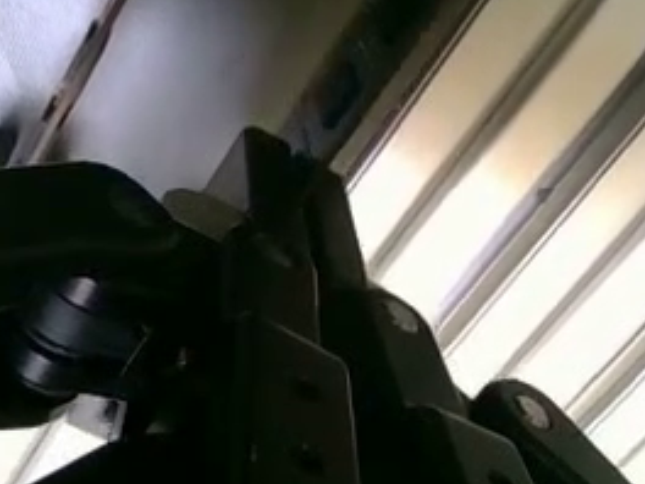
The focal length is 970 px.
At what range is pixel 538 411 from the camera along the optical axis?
11.5 centimetres

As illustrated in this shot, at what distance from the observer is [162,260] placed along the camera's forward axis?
10.6 centimetres

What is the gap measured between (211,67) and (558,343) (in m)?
0.096

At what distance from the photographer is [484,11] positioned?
0.172 m

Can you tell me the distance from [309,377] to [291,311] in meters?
0.014

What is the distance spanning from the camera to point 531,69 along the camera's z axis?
0.179 m

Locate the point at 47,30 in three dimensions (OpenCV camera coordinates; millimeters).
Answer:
(-47, -36, 160)

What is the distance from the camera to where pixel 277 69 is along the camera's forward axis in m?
0.167

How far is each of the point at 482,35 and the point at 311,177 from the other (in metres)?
0.052

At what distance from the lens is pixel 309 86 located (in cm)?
16.9

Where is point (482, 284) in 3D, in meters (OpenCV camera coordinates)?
(0.032, 0.009, 0.201)

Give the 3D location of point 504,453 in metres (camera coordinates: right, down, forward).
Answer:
(0.018, 0.021, 0.097)

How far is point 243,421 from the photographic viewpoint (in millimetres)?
81

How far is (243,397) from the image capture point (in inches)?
3.34

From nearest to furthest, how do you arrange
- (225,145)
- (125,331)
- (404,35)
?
(125,331) → (404,35) → (225,145)

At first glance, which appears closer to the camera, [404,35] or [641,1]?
[404,35]

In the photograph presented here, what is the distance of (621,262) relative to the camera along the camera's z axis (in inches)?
7.89

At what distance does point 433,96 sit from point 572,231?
4.1cm

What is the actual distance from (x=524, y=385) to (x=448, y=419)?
2.7 cm

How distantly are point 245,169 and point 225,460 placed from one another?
0.065 metres

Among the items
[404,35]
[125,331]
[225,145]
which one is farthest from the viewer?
[225,145]

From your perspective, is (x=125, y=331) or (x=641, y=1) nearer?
(x=125, y=331)
